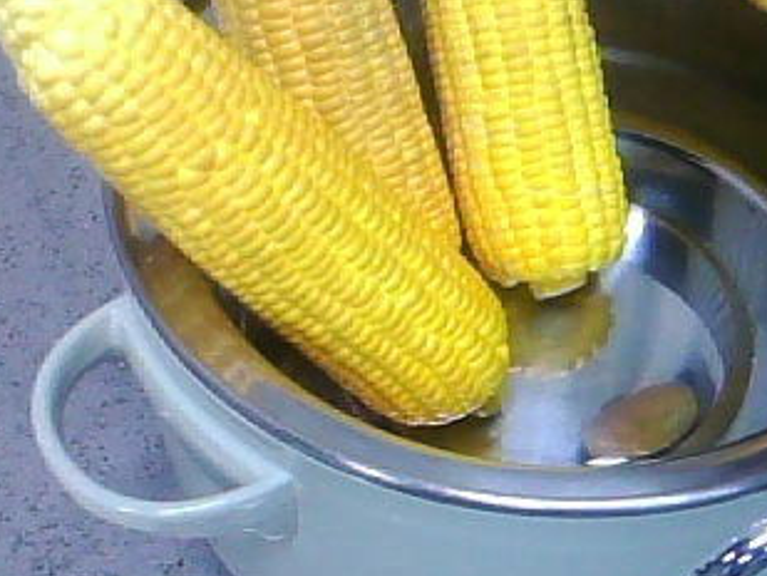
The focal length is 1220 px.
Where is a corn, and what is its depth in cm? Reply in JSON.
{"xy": [254, 189], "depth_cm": 28.6}
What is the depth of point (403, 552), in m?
0.280
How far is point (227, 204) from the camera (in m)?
0.285
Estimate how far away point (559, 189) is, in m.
0.362
